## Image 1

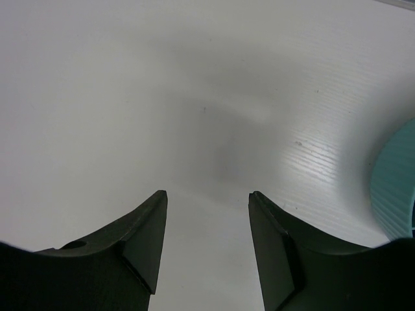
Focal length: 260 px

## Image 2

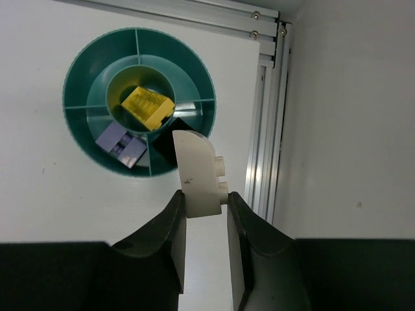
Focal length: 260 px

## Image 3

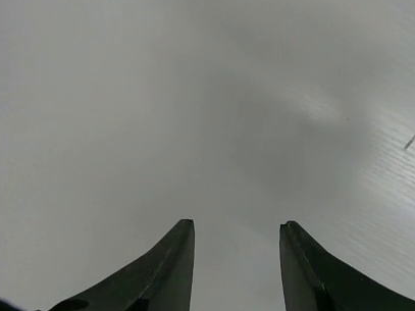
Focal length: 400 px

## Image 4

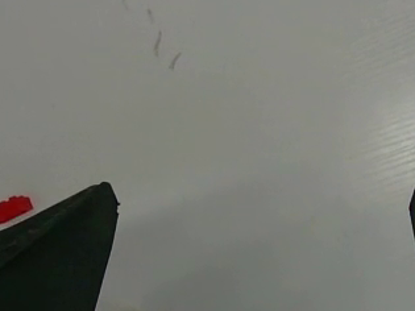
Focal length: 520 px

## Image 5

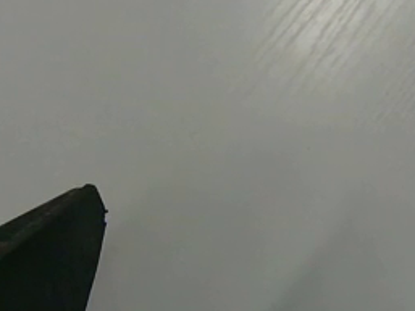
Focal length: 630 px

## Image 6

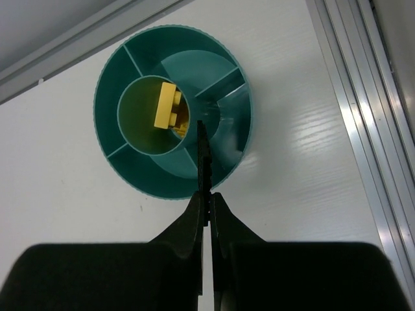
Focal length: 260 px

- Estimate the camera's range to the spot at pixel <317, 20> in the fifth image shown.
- 28.4 cm or so.
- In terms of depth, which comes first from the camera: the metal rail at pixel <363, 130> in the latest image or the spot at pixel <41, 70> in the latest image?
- The metal rail at pixel <363, 130> in the latest image is closer to the camera.
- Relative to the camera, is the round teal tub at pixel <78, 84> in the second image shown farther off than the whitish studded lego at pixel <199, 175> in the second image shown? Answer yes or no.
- Yes
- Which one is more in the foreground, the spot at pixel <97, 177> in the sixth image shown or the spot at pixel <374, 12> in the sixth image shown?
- The spot at pixel <374, 12> in the sixth image shown is nearer.
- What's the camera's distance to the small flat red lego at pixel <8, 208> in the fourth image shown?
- Approximately 36.0 cm.
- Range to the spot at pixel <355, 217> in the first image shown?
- It's roughly 25.2 cm from the lens.
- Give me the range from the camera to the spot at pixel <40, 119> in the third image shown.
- Looks like 36.4 cm.
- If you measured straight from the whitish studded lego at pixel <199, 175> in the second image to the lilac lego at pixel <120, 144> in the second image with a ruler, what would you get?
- It's about 18.3 cm.
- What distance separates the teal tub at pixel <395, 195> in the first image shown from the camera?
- Maybe 17.2 cm.
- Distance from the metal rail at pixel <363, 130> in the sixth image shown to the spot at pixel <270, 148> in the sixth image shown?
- That's roughly 10.2 cm.
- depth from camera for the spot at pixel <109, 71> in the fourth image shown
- Close to 36.1 cm.
